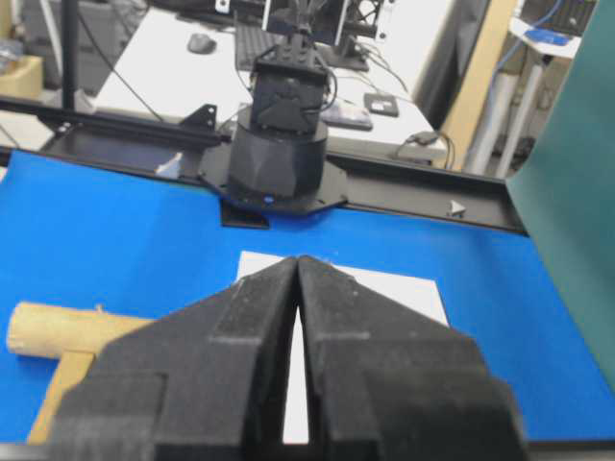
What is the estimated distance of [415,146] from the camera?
40.97 inches

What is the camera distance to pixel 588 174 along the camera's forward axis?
53.6 cm

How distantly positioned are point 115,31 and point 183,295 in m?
2.07

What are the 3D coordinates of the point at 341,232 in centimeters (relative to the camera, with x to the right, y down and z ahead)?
(4.3, -0.8, 70.6)

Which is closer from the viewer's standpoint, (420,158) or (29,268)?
(29,268)

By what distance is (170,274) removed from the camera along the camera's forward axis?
0.58 metres

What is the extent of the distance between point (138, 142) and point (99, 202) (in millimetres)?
213

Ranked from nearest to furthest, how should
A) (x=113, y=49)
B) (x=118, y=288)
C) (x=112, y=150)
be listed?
(x=118, y=288), (x=112, y=150), (x=113, y=49)

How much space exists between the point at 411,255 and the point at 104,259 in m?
0.33

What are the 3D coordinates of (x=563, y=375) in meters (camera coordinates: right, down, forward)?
(0.233, 0.122, 0.560)

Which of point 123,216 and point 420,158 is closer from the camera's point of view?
point 123,216

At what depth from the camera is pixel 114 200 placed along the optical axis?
67.2 cm

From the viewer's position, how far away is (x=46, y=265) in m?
0.56

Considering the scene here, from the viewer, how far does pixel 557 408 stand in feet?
1.72

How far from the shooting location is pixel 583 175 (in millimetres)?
543

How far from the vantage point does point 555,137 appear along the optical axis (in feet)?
1.95

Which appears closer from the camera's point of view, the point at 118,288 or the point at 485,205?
the point at 118,288

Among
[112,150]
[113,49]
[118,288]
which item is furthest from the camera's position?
[113,49]

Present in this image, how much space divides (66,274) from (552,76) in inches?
90.71

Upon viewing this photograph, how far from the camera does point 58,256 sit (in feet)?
1.88

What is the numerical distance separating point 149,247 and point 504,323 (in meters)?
0.36

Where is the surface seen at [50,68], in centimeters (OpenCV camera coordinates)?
(-106.6, -72.0, 262.6)

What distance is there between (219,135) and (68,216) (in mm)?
288
